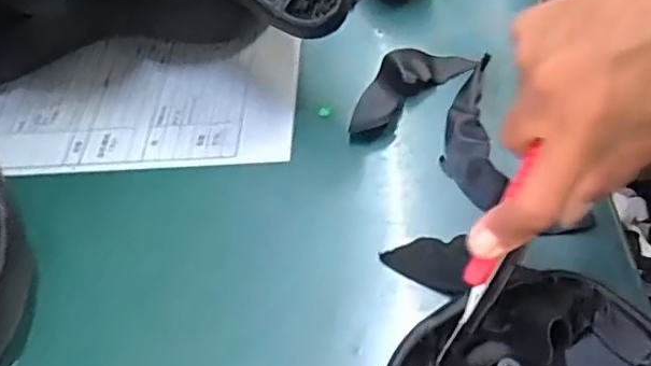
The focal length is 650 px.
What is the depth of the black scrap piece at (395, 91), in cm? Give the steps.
Edge pixels: (352, 142), (472, 59)
Actual span: about 10.0 cm
Apparent span = sqrt((472 - 352)^2 + (142 - 59)^2) = 146 px
Depth = focal length * actual span / apparent span = 650 * 10.0 / 146 = 44.5 cm
